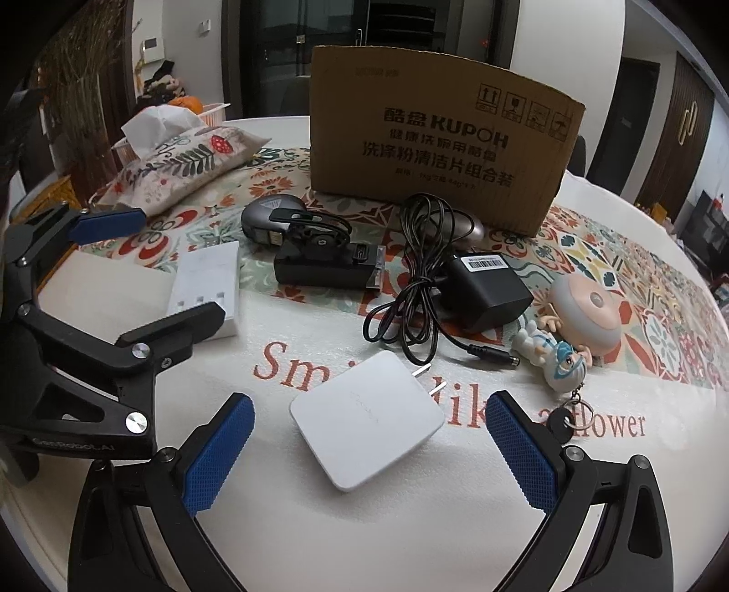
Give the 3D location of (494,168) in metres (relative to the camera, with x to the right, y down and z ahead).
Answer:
(0.104, -0.120, 0.193)

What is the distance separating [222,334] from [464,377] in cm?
13.8

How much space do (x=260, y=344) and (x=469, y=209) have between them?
0.206 meters

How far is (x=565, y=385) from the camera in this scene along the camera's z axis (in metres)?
0.126

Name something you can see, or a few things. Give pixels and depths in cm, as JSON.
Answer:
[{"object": "black power brick", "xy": [488, 291], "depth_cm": 14.4}, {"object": "white plug adapter", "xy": [367, 419], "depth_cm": 10.4}, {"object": "small figurine keychain", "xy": [557, 361], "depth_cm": 12.9}, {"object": "pink round gadget", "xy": [588, 309], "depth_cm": 14.4}]

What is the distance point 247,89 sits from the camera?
119.4cm

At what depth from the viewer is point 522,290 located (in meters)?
0.154

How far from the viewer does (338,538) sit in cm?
9.1

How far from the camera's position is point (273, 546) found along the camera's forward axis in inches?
3.33

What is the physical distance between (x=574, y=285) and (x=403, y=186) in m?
0.164

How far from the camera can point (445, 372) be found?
14.6 cm

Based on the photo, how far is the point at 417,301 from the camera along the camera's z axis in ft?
0.517

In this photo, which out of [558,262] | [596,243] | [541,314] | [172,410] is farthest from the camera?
[596,243]

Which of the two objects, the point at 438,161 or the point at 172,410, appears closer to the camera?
the point at 172,410

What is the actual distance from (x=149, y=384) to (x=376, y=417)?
0.085 m

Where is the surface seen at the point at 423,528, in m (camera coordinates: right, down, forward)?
(0.024, 0.094, 0.095)

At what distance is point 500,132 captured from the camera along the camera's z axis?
0.167m

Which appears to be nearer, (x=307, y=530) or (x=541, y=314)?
(x=307, y=530)
